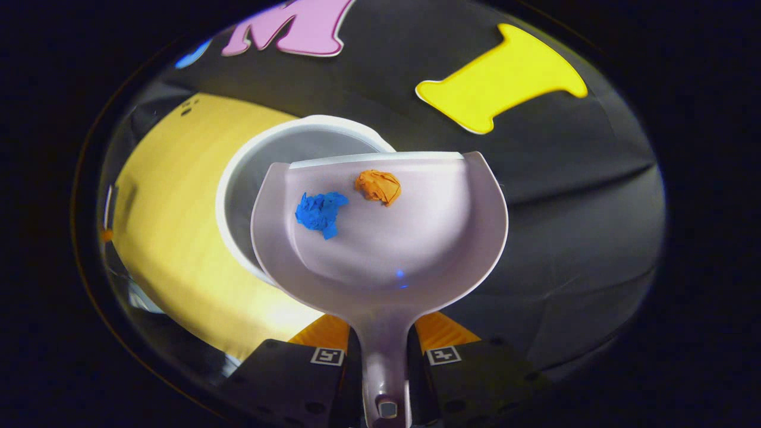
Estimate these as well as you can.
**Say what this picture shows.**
A gripper holds a pale lilac dustpan carrying a crumpled blue scrap and a crumpled orange scrap, with a whitish round container behind it.

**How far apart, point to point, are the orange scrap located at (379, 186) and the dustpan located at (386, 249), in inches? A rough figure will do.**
That's roughly 2 in.

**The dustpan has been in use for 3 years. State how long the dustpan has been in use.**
3 years

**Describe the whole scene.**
A pale dustpan with two crumpled scraps, one blue and one orange, is held in front of a gripper with orange parts and black-and-white markers. Behind it are a whitish round container and a yellowish surface, next to a dark, wrinkled backdrop. Large pink and yellow letter shapes are visible near the top.

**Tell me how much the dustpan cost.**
I can't tell the dustpan's price from the photo.

